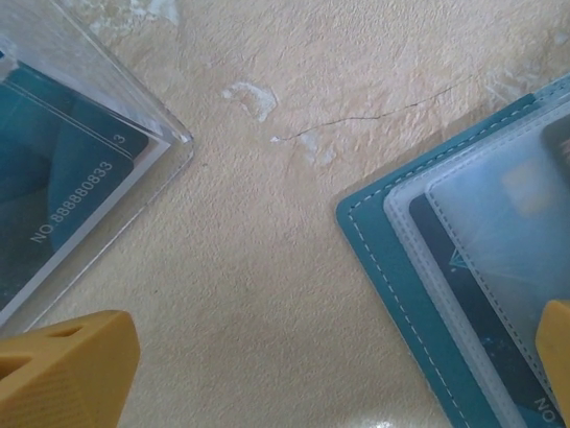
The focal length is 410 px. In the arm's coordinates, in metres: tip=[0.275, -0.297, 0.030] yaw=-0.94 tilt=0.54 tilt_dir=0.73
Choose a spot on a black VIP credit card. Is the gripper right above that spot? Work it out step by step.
Black VIP credit card: pixel (520, 381)
Spot straight below the gripper: (336, 308)
Offset right in the picture ≈ 0.044 m
Offset up in the picture ≈ -0.015 m
Picture right, in the arm's axes = (cos(yaw), sin(yaw)) = (cos(-0.94), sin(-0.94)) = (0.590, -0.808)
Picture up, in the arm's axes = (-sin(yaw), cos(yaw)) = (0.808, 0.590)
Move = offset right · picture right + offset up · picture up = 0.044 · (0.590, -0.808) + (-0.015) · (0.808, 0.590) = (0.014, -0.044) m
Goal = tip + move = (0.275, -0.297) + (0.014, -0.044) = (0.289, -0.341) m
Length of the move = √(0.014² + (-0.044)²) = 0.046 m
Lined up (within 0.02 m)? 0.046 ≥ 0.02, so no
